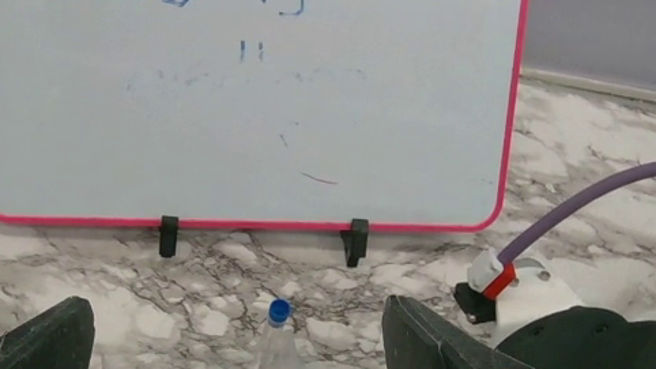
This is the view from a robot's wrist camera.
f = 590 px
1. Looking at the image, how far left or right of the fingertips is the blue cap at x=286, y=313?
Right: 21 millimetres.
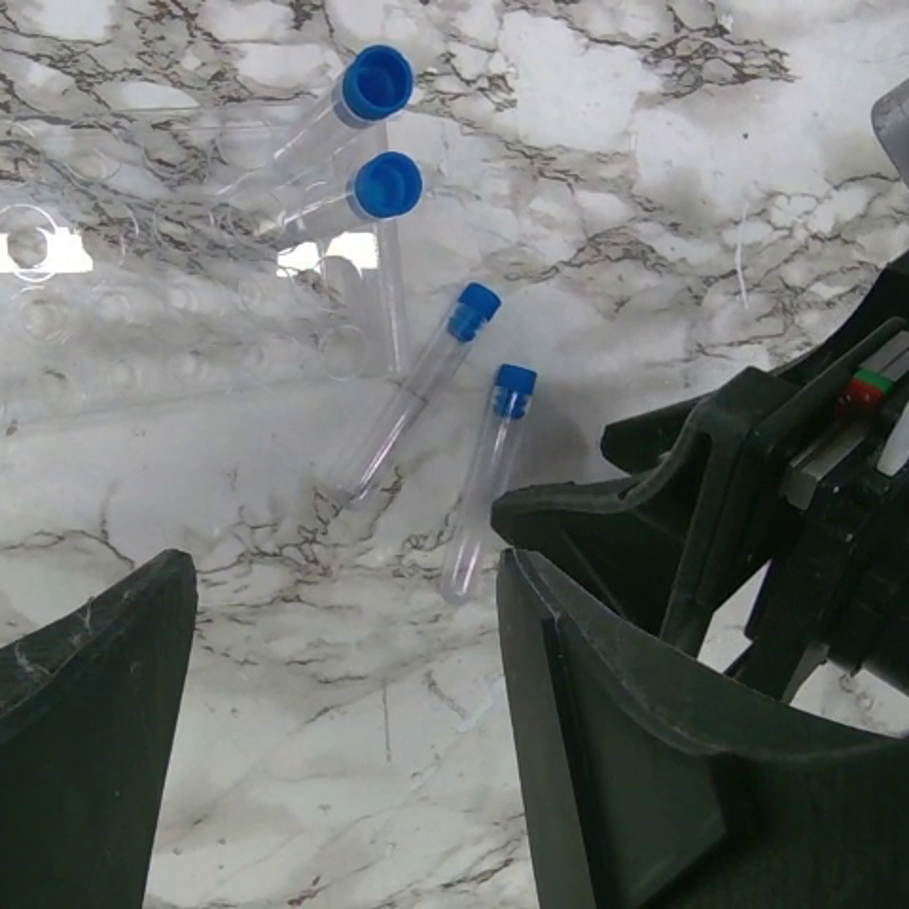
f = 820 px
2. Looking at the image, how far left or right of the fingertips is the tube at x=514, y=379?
Right: 51 millimetres.
